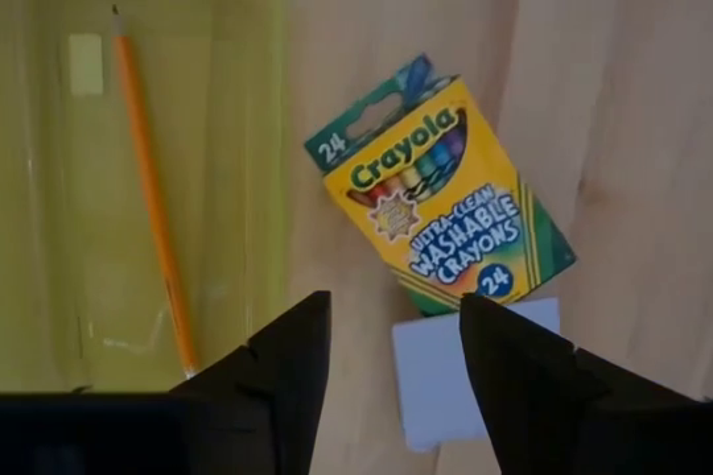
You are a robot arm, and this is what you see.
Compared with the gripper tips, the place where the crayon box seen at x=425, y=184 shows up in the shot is higher.
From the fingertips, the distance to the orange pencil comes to 16cm.
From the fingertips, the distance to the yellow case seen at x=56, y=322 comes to 20cm.
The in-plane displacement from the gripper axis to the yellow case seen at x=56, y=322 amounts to 16cm to the left and 6cm down.
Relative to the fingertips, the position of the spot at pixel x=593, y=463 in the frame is lower.
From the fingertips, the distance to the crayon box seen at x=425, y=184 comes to 9cm.
